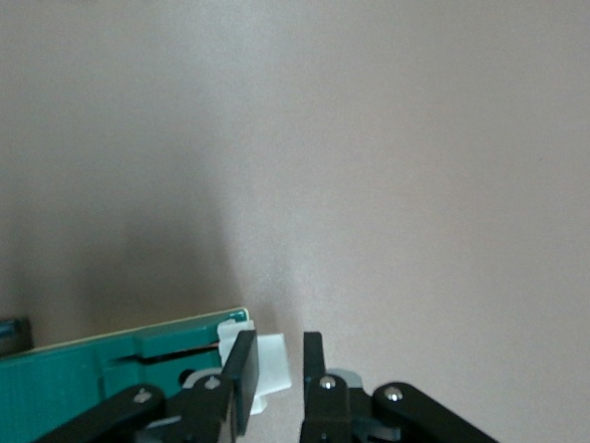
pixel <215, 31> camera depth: 0.24 meters.
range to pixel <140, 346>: 0.16 meters.
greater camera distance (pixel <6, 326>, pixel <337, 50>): Pixel <337, 50>.
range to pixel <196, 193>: 0.22 meters.
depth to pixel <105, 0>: 0.23 meters.
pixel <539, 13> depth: 0.28 meters.
